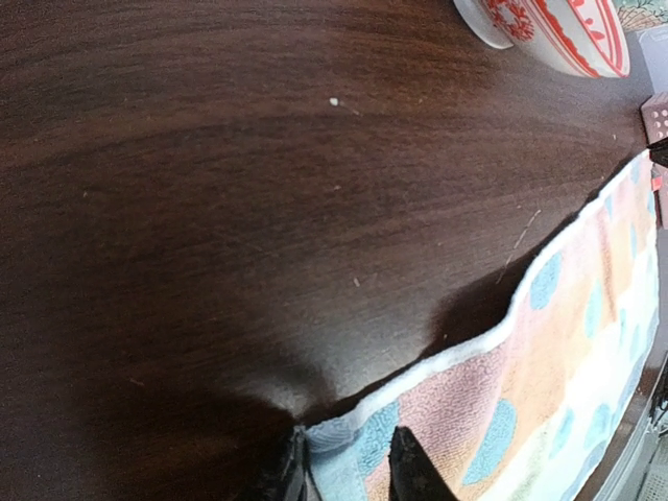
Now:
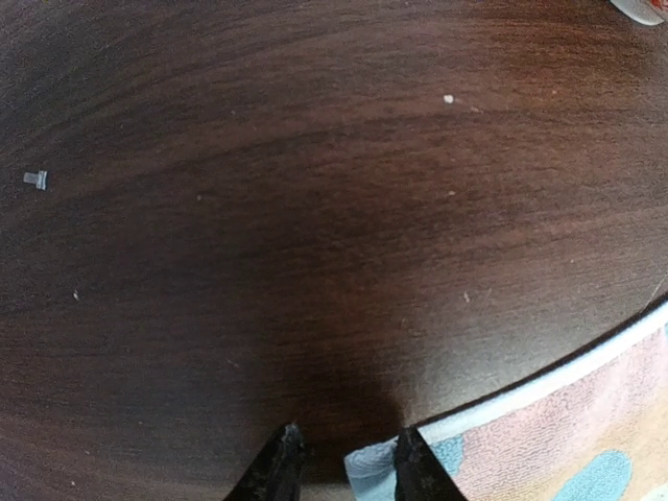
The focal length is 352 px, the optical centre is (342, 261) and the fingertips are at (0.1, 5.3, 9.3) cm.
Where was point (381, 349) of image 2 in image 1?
[286, 341]
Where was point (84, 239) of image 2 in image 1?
out of view
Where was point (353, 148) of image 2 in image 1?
[248, 144]
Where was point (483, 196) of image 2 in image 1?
[364, 190]
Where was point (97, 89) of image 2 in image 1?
out of view
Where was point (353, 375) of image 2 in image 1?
[263, 371]
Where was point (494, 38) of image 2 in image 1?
[373, 50]
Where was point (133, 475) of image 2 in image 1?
out of view
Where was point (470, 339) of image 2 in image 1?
[363, 321]
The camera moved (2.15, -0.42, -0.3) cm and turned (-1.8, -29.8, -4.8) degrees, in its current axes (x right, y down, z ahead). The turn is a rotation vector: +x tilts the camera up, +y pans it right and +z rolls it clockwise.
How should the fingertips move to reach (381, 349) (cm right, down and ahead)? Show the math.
Match in image 1: (286, 341)
Lens distortion: small
With the camera's turn undone = (286, 341) rotated by (1.8, 29.8, 4.8) degrees = (468, 336)
Parallax in x = 468 - 381 = 87 px
Pixels from centre = 468 - 342 = 126 px
Depth = (focal length × move right - pixels from centre × move ahead) / parallax = (352 × 2.15 - 126 × (-0.3)) / 87 = (756.8 - (-37.8)) / 87 = 794.6 / 87 = 9.1 cm
Right of the camera = (x - centre x) × depth / focal length = (381 - 342) × 9.1 / 352 = 1.0 cm
Down from the camera = (y - centre y) × depth / focal length = (349 - 261) × 9.1 / 352 = 2.3 cm
From the fingertips = (right, down, depth) - fingertips = (1.0, 2.3, 9.1) - (0.1, 5.3, 9.3) = (0.9, -3.0, -0.2) cm
Between the fingers? no
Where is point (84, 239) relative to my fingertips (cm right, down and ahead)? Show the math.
Match in image 1: out of view, so can't triangulate
Depth ≈ 9.1 cm
Right of the camera ≈ -8.3 cm
Down from the camera ≈ -0.7 cm
From the fingertips = (right, down, depth) - fingertips = (-8.3, -0.7, 9.1) - (0.1, 5.3, 9.3) = (-8.4, -6.0, -0.2) cm
Between the fingers? no
